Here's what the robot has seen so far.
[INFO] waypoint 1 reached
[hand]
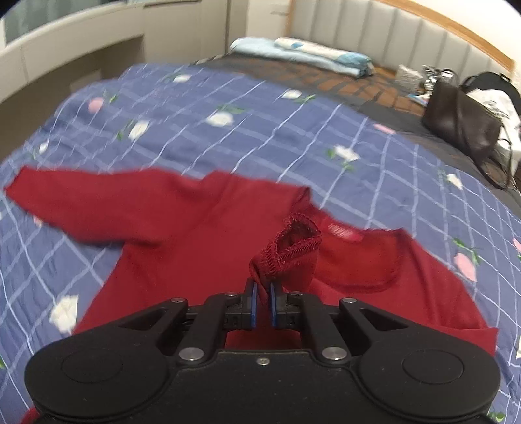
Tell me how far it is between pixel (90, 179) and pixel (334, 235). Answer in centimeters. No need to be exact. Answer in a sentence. As the crow flies, pixel (90, 179) to pixel (334, 235) is 38 cm.
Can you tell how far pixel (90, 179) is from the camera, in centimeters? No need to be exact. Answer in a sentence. Relative to the camera, pixel (90, 179) sits at a depth of 32 cm.
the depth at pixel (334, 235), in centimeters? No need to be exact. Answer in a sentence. From where the picture was taken, pixel (334, 235) is about 30 cm away.
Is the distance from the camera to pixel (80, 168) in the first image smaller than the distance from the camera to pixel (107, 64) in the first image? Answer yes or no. Yes.
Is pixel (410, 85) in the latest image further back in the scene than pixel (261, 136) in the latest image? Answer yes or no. Yes.
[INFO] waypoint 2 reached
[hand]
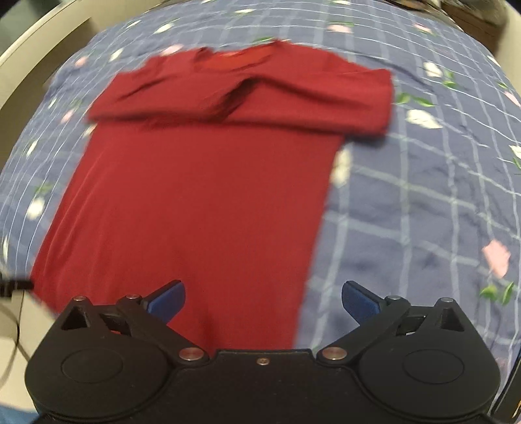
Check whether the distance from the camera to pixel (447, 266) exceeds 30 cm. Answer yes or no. No.
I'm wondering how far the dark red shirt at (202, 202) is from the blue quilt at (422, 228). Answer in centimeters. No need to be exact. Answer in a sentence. The real-world distance between the blue quilt at (422, 228) and the dark red shirt at (202, 202) is approximately 24 cm.
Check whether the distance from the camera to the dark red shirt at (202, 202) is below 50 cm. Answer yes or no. Yes.
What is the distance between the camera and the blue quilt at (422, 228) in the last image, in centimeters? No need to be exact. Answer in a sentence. The estimated depth of the blue quilt at (422, 228) in the last image from the camera is 22 cm.
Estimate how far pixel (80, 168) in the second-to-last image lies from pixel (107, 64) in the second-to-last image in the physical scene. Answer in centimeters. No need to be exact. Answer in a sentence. distance from pixel (107, 64) in the second-to-last image to pixel (80, 168) in the second-to-last image is roughly 149 cm
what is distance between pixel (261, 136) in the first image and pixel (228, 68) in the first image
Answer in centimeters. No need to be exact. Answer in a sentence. The direct distance between pixel (261, 136) in the first image and pixel (228, 68) in the first image works out to 64 cm.
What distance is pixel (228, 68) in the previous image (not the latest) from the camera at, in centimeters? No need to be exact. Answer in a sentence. Measured from the camera, pixel (228, 68) in the previous image (not the latest) is 83 cm away.
